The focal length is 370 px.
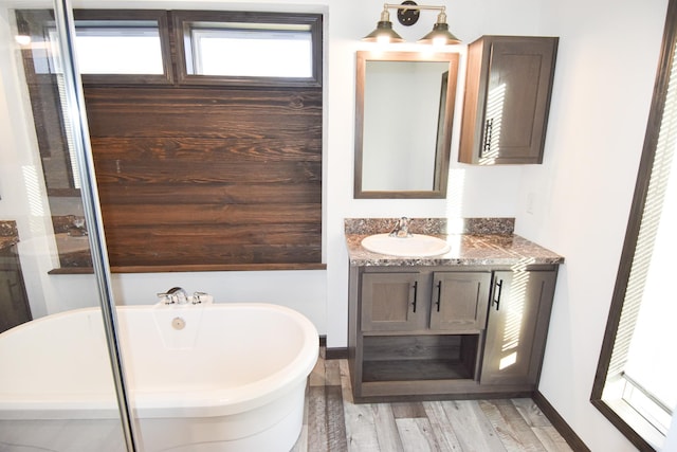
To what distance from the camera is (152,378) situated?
88.5 inches

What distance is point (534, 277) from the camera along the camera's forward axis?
2.00 meters

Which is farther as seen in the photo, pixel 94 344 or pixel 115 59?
pixel 115 59

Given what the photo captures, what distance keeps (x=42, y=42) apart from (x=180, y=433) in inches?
68.7

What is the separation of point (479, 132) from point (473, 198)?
0.49 metres

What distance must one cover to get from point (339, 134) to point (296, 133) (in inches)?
13.4

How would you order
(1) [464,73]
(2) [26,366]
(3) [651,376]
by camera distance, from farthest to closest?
(1) [464,73] → (2) [26,366] → (3) [651,376]

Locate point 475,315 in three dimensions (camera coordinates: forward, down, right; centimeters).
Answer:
(204, 50, 77)

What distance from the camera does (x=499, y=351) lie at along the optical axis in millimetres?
2105

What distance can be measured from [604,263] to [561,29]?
1.27m

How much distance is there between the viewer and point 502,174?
239 centimetres

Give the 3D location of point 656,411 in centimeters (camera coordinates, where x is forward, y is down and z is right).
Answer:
(150, 76, 130)

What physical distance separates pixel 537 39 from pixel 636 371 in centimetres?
168

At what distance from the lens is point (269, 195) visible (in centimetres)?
250

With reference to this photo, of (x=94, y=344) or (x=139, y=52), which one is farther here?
(x=139, y=52)

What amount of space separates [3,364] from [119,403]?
83 cm

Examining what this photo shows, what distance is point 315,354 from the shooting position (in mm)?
1802

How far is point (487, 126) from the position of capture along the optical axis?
2051 millimetres

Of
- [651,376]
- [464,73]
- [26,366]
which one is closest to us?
[651,376]

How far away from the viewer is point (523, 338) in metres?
2.09

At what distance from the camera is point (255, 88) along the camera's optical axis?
2328mm

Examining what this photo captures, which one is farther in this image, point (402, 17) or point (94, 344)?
point (402, 17)

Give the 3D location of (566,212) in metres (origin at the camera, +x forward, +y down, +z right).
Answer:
(1.94, -0.07, 1.21)
